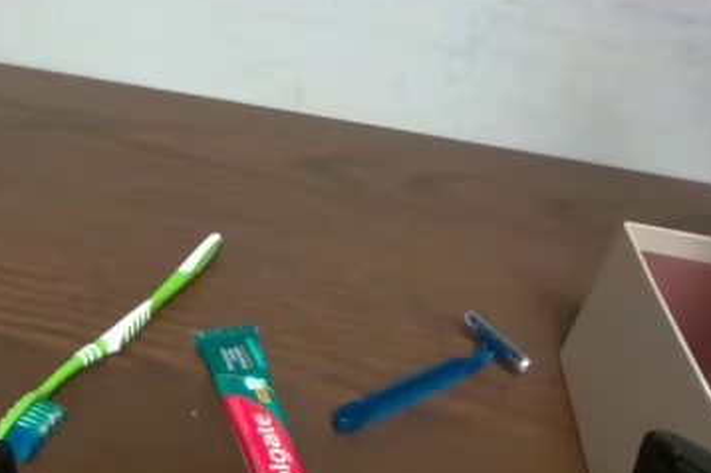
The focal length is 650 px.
Input: If the photo were rotated 360 degrees, which side would the green toothbrush near 24,428 end up on, left or right?
Output: left
Input: When the blue plastic razor near 406,394 is spotted before the red-and-green toothpaste tube near 229,346 during a straight side-to-side glance across the photo, toward which side, right or left, is the glance moving?
Output: left
Input: Turn the picture upside down. Is the red-and-green toothpaste tube near 229,346 now to the right or left of the blue plastic razor near 406,394?
Output: right
